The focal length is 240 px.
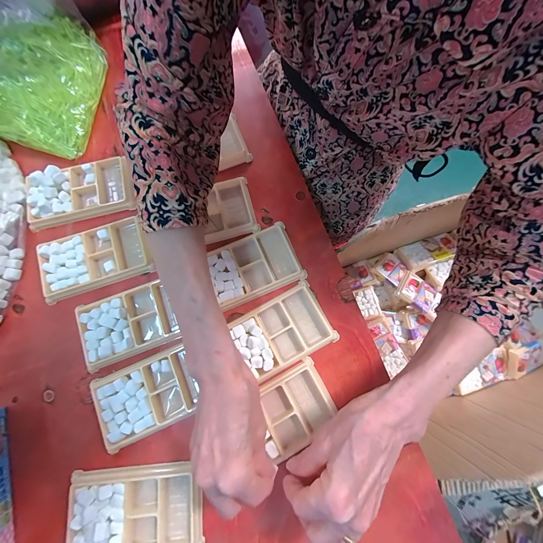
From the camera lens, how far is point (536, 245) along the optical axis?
21.0 cm

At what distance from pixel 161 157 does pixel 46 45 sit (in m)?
0.332

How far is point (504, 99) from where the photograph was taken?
0.608 ft

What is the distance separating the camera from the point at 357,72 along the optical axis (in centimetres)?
22.4

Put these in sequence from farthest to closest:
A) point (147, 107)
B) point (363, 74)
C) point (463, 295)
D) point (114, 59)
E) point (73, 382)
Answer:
1. point (114, 59)
2. point (73, 382)
3. point (463, 295)
4. point (363, 74)
5. point (147, 107)

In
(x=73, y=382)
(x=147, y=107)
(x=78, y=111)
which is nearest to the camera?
(x=147, y=107)

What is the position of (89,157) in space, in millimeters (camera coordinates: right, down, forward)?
(-254, -159, 336)

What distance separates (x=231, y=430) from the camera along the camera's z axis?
189 millimetres

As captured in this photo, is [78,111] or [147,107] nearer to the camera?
[147,107]

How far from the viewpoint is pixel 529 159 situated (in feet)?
0.614

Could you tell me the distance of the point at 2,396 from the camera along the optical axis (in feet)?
0.910

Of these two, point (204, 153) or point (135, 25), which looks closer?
point (135, 25)

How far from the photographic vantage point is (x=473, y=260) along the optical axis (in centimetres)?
26.2

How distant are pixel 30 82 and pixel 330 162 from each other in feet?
1.338

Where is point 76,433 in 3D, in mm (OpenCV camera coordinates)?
(-222, 184, 274)

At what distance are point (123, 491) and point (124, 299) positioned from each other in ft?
0.655

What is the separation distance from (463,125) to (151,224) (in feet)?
0.937

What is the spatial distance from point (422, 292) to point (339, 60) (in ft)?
1.618

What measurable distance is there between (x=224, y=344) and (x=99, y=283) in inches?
7.84

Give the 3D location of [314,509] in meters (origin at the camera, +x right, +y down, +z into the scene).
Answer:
(0.032, 0.179, 0.181)

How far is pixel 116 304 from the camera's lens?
0.285m

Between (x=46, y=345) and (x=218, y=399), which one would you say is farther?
(x=46, y=345)

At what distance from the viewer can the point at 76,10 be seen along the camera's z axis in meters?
0.329
